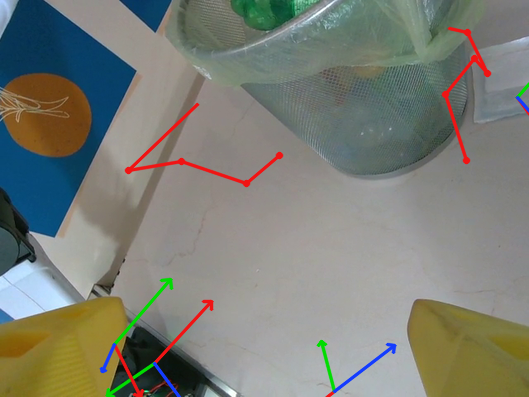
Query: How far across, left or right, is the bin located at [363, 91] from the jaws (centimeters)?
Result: 8.4 cm right
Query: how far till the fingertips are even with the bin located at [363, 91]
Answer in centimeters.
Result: 22.7 cm
